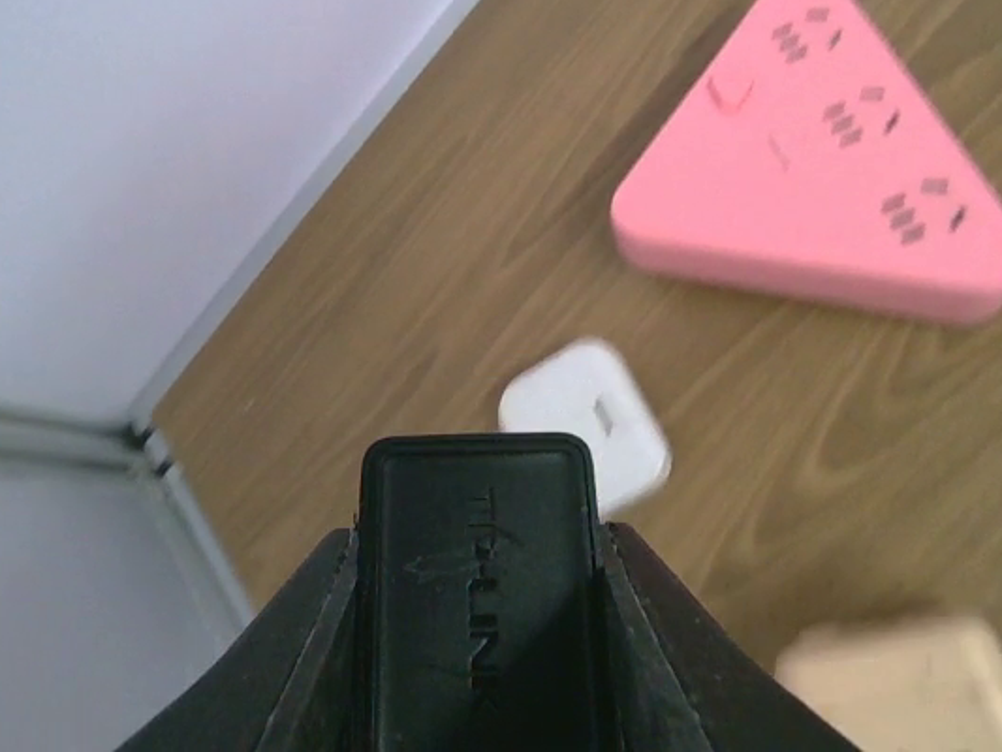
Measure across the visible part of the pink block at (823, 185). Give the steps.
True size: about 13.0 cm
Opposite edges: (693, 88), (995, 313)
Size in pixels = sqrt((995 - 693)^2 + (313 - 88)^2) = 377 px
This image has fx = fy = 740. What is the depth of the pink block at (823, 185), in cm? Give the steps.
Depth = focal length * true size / size in pixels = 740 * 13.0 / 377 = 25.5 cm
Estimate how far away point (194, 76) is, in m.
0.366
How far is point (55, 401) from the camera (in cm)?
43.2
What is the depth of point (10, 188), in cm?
34.3
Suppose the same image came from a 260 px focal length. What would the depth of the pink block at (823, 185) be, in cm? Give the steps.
Depth = focal length * true size / size in pixels = 260 * 13.0 / 377 = 9.0 cm
